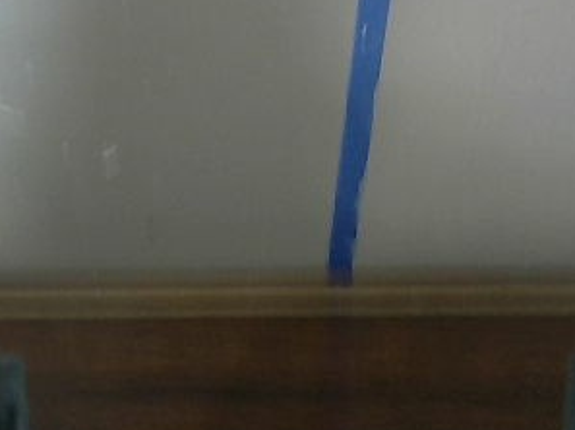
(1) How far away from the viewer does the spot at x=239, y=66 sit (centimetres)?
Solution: 28.7 centimetres
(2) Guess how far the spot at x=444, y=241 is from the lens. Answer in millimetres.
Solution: 331 millimetres
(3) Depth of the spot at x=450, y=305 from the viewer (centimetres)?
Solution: 32.5 centimetres
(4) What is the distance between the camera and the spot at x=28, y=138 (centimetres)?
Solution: 29.5 centimetres
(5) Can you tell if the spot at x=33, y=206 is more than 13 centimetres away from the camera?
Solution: yes
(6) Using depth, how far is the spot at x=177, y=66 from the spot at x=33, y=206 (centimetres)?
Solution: 7.3 centimetres
